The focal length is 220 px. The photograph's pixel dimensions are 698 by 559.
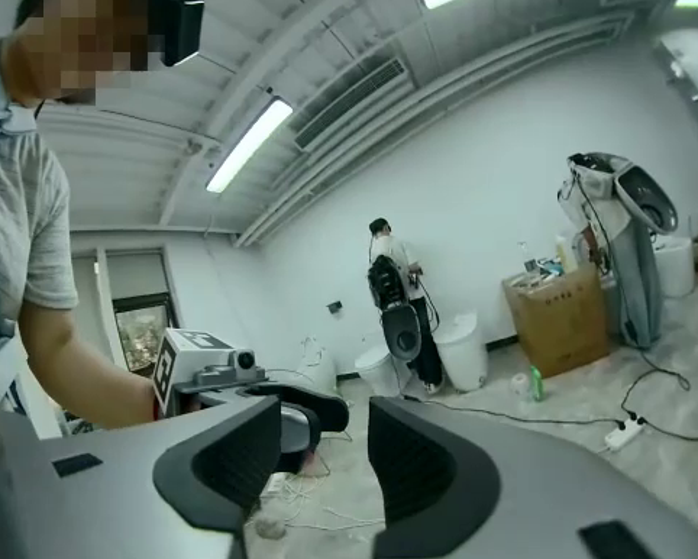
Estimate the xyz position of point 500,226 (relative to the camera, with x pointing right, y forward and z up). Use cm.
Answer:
(153.7, 199.3, 53.9)

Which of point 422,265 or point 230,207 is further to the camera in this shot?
point 230,207

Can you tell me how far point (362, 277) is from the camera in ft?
9.066

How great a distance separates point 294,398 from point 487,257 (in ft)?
7.964

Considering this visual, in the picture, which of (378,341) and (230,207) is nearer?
(378,341)

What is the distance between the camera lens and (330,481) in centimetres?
108.3

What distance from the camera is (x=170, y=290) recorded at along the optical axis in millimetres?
2317

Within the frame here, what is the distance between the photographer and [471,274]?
2174 mm

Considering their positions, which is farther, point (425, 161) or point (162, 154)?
point (425, 161)

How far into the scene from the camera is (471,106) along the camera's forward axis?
76.58 inches

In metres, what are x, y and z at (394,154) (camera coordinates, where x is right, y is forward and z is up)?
(0.566, 2.427, 1.497)

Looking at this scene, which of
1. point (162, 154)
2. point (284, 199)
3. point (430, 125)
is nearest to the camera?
point (162, 154)

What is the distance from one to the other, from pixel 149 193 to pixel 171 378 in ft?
9.520

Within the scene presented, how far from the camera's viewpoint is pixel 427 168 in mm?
2272

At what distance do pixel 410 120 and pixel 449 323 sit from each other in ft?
7.450

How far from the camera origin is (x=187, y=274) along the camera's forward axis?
2.457 metres

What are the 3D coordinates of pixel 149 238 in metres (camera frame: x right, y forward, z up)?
(-2.581, 2.166, 0.579)

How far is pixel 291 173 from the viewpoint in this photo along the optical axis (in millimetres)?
2662

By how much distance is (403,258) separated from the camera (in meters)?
1.904

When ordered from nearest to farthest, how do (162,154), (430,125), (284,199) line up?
(162,154)
(430,125)
(284,199)

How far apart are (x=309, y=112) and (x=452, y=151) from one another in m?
1.575

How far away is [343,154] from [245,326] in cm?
262.8

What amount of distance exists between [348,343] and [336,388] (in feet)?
2.059
